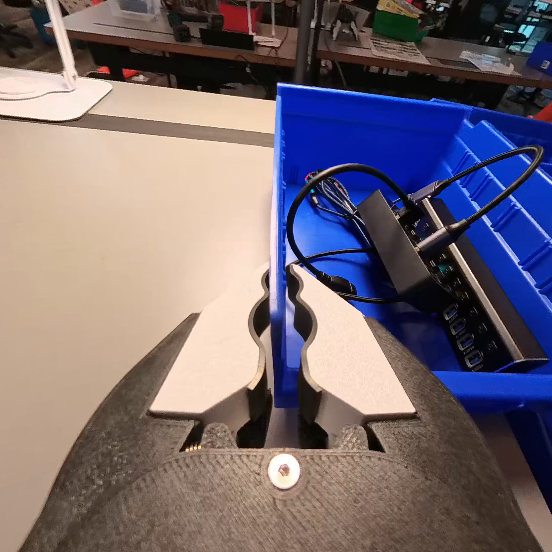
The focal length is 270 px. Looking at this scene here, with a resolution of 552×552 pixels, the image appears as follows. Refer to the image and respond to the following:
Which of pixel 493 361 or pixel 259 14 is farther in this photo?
pixel 259 14

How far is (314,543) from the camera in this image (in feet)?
0.131

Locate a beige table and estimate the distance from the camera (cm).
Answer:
[105,228], 27.4 cm

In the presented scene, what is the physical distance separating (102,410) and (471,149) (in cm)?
37.1

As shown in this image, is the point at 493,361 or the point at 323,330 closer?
the point at 323,330

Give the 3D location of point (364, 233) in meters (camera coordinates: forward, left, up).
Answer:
(0.283, -0.095, 0.044)

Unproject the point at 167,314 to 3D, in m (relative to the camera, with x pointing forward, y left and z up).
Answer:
(0.217, 0.087, -0.032)

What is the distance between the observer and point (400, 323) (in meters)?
0.220

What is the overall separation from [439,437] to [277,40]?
1.967m

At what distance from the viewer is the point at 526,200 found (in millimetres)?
215

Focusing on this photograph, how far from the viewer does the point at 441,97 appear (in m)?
1.586

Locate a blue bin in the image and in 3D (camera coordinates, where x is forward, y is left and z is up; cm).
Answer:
(363, 118), at (29.8, -9.7, 17.1)

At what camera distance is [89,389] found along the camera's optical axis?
17.7 cm

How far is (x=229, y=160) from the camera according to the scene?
38.0cm

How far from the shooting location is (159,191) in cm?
32.0

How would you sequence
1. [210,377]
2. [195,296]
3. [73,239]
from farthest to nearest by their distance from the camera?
[73,239], [195,296], [210,377]

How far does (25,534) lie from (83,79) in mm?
632

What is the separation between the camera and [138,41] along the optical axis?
132.8cm

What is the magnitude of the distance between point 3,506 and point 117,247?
19.0 centimetres
